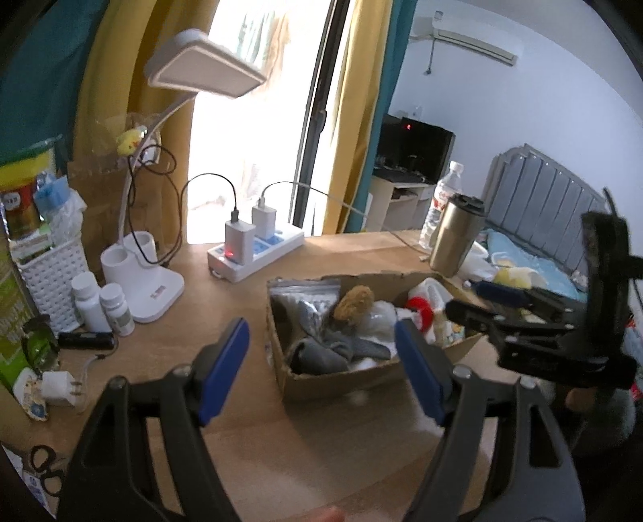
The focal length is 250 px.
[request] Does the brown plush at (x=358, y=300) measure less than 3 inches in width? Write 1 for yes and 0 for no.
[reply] 1
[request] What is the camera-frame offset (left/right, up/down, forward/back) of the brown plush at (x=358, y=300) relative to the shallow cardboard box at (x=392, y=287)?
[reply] left: 2.3 inches, down: 0.2 inches, back: 2.9 inches
